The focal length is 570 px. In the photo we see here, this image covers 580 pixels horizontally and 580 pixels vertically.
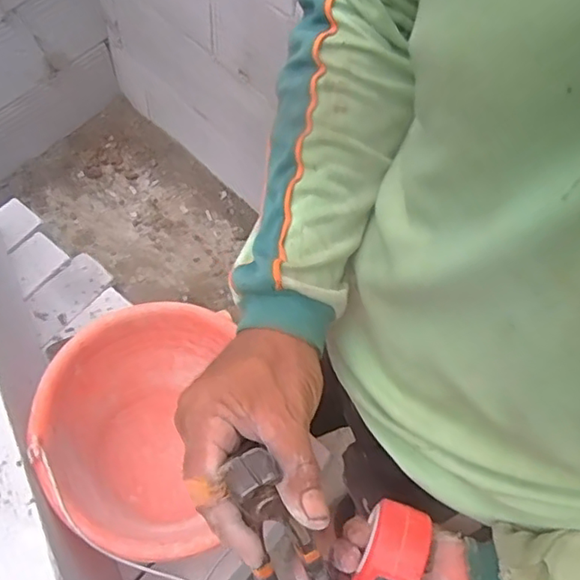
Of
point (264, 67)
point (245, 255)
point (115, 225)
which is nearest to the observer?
point (245, 255)

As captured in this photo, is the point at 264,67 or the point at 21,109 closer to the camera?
the point at 264,67

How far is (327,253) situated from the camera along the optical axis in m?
0.360

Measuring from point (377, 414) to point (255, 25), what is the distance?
0.883 metres

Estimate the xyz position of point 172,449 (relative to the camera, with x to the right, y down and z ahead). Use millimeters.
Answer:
(-139, 189, 657)

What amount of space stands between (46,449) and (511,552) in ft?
1.245

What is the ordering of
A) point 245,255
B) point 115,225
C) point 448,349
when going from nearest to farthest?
point 448,349 → point 245,255 → point 115,225

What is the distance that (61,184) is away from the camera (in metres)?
1.581

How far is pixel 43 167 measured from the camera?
158.6cm

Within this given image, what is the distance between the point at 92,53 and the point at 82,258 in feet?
3.115

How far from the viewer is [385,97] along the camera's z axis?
37.7 centimetres

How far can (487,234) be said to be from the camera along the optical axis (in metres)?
0.263

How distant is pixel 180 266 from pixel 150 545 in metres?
1.027

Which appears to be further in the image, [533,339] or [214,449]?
[214,449]

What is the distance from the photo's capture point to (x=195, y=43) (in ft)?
4.285

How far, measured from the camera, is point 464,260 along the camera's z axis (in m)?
0.279

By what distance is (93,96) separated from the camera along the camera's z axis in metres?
1.616

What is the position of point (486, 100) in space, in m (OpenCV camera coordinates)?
(0.076, -0.073, 0.240)

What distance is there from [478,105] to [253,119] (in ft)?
3.574

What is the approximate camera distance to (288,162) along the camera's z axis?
1.244 feet

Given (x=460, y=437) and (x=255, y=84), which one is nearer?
(x=460, y=437)

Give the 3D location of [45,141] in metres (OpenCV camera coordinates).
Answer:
(-0.681, -0.411, 1.584)

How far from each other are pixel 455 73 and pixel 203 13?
1089 millimetres
